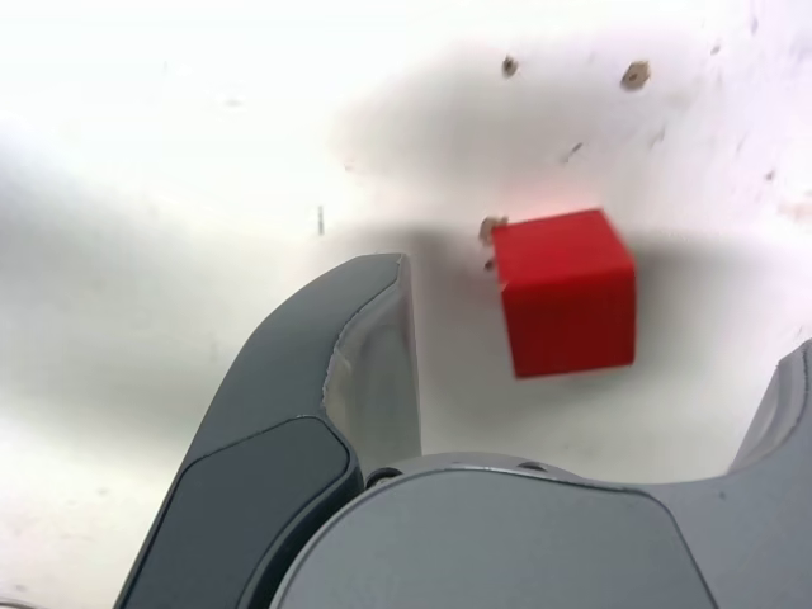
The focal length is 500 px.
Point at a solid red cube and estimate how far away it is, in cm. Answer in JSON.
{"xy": [565, 267], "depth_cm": 15.0}
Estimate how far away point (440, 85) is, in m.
0.154
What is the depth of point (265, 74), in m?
0.155
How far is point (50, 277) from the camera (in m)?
0.206
